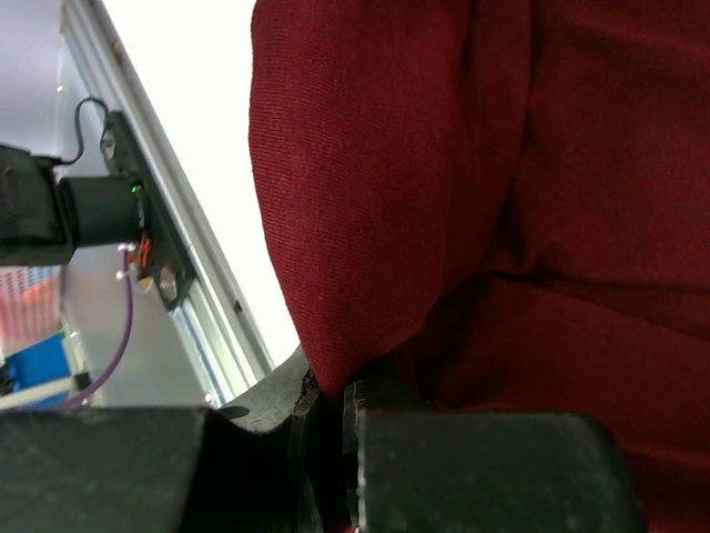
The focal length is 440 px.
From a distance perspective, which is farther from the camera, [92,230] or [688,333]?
[92,230]

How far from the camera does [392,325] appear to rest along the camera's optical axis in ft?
0.34

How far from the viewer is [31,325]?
791 mm

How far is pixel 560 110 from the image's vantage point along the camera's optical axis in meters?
0.14

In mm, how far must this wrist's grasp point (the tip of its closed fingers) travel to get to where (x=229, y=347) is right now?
222

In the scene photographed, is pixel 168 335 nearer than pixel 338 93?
No

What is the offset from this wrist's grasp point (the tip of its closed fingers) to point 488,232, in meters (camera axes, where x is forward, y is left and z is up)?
(0.000, -0.050, 0.032)

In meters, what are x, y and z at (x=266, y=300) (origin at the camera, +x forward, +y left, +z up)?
(0.293, 0.060, -0.020)

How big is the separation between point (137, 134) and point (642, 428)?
440 mm

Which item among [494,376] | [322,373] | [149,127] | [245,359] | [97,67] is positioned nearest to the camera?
[322,373]

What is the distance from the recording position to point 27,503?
3.0 cm

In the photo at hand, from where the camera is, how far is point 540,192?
144 millimetres

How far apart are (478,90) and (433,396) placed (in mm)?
104

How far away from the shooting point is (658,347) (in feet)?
0.41

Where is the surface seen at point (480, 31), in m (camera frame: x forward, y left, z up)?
(0.134, -0.038, 0.074)

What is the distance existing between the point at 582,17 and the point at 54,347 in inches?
77.17

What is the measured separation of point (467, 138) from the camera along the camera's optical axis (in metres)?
0.13

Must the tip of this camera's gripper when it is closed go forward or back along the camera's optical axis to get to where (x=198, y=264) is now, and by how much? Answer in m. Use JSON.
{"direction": "forward", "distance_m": 0.213}

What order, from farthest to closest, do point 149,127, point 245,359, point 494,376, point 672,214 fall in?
point 149,127
point 245,359
point 494,376
point 672,214

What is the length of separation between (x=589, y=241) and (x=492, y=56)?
6.5 centimetres

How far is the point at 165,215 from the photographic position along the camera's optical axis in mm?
386

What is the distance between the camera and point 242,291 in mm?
319

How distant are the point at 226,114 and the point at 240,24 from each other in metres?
0.06

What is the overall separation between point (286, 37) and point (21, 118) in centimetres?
68.9

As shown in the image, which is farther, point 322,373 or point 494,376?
point 494,376

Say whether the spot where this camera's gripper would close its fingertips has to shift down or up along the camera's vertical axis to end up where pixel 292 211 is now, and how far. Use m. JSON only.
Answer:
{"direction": "up", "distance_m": 0.031}

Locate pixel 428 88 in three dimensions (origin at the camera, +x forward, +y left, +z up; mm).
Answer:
(108, -18, 45)
